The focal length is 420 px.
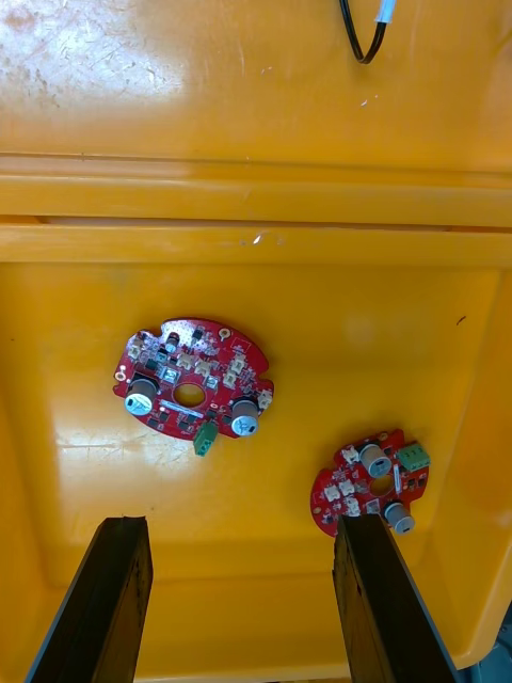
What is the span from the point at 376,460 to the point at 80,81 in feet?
0.865

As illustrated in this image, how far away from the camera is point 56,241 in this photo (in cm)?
16.1

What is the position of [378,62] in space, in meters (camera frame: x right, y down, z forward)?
(0.064, -0.130, 0.200)

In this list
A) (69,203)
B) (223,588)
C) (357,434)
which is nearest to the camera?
(69,203)

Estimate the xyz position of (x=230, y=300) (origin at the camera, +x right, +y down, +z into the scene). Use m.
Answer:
(-0.008, -0.018, 0.240)

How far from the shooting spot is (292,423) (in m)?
0.277

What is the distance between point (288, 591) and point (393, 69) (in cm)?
35.8

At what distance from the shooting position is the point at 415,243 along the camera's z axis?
0.170m

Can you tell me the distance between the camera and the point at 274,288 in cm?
23.9

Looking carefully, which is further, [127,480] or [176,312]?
[127,480]

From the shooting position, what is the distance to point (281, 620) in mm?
310

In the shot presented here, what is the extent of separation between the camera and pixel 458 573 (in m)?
0.297

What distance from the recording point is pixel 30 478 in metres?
0.282

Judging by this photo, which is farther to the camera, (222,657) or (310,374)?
(222,657)

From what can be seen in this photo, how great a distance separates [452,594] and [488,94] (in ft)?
1.076

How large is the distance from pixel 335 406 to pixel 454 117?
6.95 inches

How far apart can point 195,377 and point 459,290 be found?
165 millimetres

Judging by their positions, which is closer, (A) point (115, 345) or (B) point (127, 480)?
(A) point (115, 345)

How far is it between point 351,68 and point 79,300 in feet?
0.603

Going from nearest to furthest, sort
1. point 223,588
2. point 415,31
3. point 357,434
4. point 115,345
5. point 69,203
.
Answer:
point 69,203, point 415,31, point 115,345, point 357,434, point 223,588

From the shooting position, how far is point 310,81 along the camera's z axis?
0.201 metres

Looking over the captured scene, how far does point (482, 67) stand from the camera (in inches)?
8.06

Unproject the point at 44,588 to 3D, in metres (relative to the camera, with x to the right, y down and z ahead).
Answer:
(-0.153, 0.196, 0.315)
